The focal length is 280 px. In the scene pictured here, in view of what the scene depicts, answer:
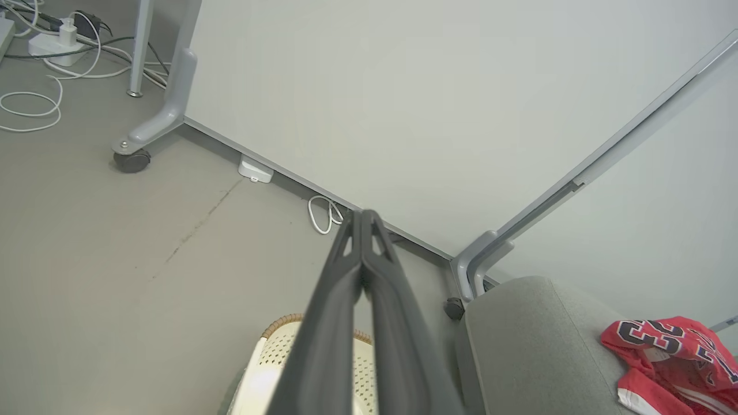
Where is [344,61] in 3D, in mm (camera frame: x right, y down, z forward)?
(-54, -307, 615)

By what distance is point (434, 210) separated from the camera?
0.841 metres

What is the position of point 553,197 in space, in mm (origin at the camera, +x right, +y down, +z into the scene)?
(529, -8, 794)

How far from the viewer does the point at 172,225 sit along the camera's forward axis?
57.1 centimetres

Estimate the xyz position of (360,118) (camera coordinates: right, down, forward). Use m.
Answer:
(-0.022, -0.201, 0.689)

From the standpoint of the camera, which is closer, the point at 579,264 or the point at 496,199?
the point at 496,199

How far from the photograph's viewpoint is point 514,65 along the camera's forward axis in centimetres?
60.0

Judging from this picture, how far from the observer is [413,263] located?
937mm

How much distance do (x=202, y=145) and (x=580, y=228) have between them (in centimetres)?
114.7

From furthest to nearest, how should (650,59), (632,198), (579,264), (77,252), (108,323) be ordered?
1. (579,264)
2. (632,198)
3. (650,59)
4. (77,252)
5. (108,323)

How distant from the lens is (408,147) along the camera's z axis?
0.728 meters

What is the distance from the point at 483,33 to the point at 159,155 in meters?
0.796

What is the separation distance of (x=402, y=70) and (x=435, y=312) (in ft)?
2.186

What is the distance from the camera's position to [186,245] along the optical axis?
56.0 cm

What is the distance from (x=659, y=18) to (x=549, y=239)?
0.610m

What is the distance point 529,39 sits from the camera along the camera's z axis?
570 mm

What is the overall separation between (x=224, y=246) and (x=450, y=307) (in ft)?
2.154

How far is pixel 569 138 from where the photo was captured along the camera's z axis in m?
0.686

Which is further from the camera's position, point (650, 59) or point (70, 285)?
point (650, 59)

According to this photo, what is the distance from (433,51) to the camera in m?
0.594

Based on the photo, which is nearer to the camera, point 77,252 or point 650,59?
point 77,252

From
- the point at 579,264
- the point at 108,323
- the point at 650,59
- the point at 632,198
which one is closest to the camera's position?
the point at 108,323

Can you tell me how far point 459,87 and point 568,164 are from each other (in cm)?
37.3
